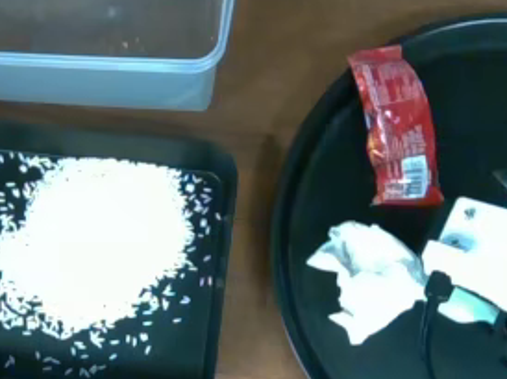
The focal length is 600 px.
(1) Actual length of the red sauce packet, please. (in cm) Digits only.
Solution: 12.0
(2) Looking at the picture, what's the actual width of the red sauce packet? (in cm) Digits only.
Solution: 4.6
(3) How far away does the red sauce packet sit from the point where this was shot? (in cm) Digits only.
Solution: 43.2
